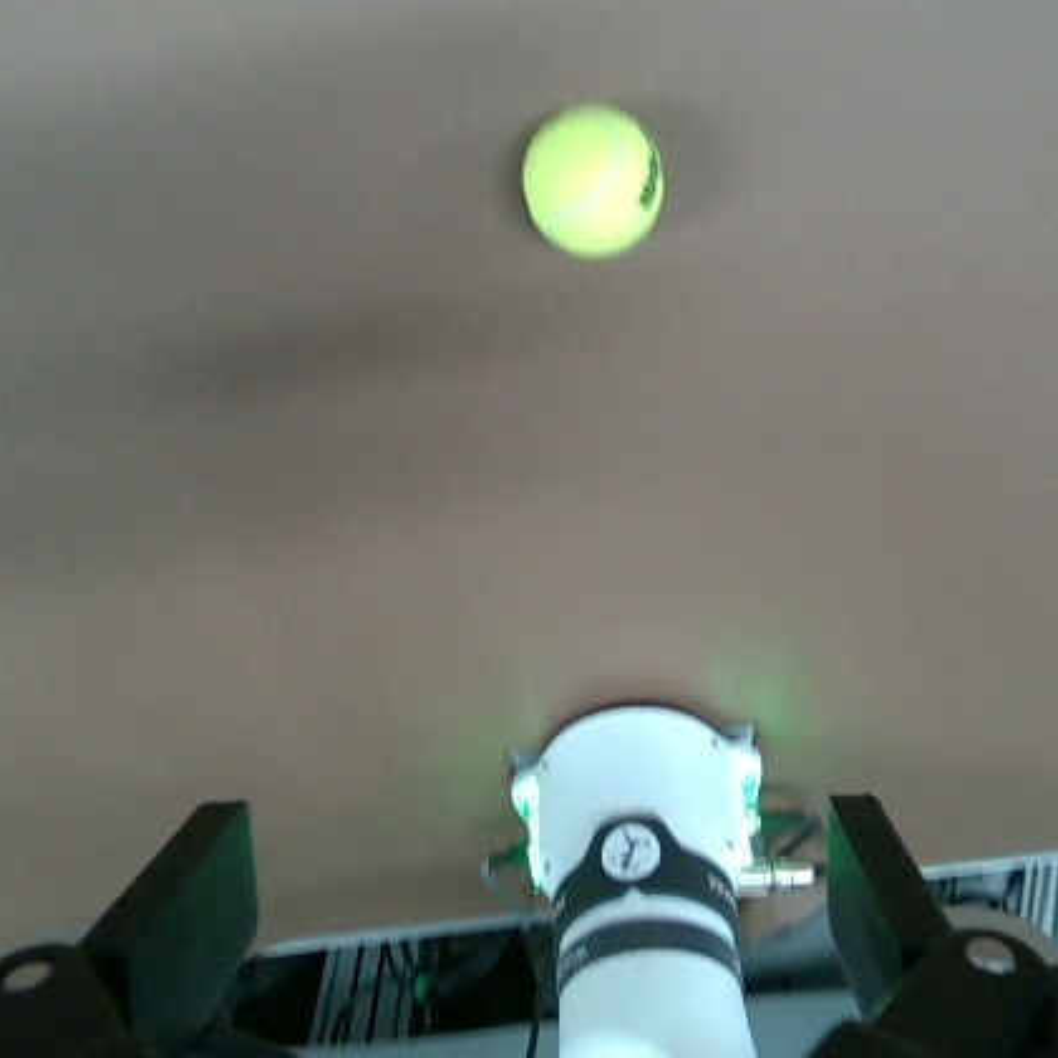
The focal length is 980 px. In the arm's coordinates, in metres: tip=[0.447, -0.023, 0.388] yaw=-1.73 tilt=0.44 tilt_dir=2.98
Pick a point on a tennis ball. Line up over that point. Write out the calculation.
Tennis ball: at (590, 170)
Going straight down, the gripper lands at: (574, 204)
Offset right in the picture ~ 0.008 m
Offset up in the picture ~ 0.014 m
Picture right, in the arm's axes = (cos(yaw), sin(yaw)) = (cos(-1.73), sin(-1.73)) = (-0.159, -0.987)
Picture up, in the arm's axes = (-sin(yaw), cos(yaw)) = (0.987, -0.159)
Move = offset right * picture right + offset up * picture up = 0.008 * (-0.159, -0.987) + 0.014 * (0.987, -0.159) = (0.013, -0.010) m
New position = tip + move = (0.447, -0.023) + (0.013, -0.010) = (0.460, -0.033) m
Distance to move = sqrt(0.013**2 + (-0.010)**2) = 0.016 m
Lined up to begin with (within 0.02 m)? 0.016 < 0.02, so yes
